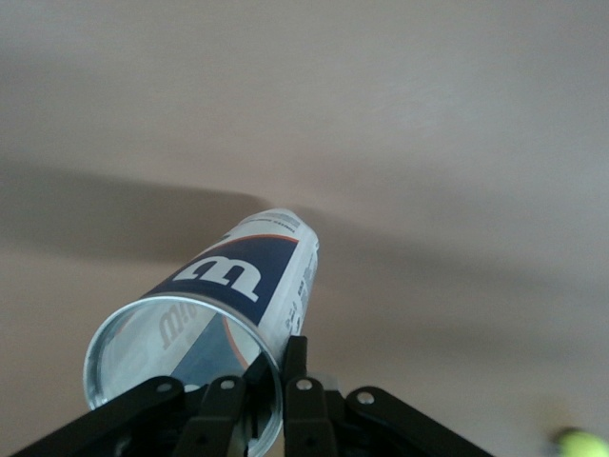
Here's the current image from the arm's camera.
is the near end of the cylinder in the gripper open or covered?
It's open, and you can see inside.
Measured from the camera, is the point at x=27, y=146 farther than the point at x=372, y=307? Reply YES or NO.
NO
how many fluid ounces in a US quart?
A US quart is 32 US fluid ounces.
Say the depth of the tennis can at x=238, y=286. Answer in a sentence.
Its depth is about 15.5 cm.
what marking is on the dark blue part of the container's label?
There's large white lettering, with what looks like an "m" showing.
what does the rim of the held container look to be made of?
Silvery metal
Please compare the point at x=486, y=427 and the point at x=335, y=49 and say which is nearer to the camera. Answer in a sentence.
That's the point at x=335, y=49.
